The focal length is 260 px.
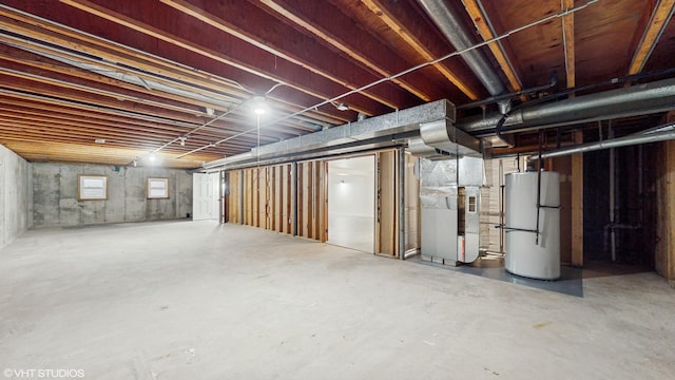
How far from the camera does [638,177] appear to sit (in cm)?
432

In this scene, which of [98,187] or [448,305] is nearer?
[448,305]

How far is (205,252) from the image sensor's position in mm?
4805

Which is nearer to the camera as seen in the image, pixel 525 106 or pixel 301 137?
pixel 525 106

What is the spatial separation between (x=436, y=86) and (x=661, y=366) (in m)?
2.85

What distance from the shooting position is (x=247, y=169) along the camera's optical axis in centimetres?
857

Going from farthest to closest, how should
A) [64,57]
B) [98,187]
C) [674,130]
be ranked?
[98,187] → [674,130] → [64,57]

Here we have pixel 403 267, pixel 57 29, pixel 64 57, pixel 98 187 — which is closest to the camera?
pixel 57 29

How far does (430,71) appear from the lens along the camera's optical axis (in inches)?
105

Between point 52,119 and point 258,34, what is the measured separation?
407 centimetres

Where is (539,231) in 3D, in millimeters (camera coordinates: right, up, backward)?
(2579, -532, -3340)

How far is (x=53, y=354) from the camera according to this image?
1789mm

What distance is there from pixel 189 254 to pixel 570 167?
21.7 ft

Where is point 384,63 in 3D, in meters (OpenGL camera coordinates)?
(0.40, 1.09, -2.25)

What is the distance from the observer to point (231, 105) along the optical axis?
321 cm

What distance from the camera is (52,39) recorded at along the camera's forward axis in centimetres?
184

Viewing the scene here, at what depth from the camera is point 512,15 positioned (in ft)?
6.07

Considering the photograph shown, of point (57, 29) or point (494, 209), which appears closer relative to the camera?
point (57, 29)

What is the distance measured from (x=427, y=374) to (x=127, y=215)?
38.5 feet

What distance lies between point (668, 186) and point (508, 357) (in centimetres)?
364

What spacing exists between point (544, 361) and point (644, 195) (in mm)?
4514

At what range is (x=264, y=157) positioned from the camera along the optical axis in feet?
23.6

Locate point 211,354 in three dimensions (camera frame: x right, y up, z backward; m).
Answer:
(-0.87, -1.13, -1.81)
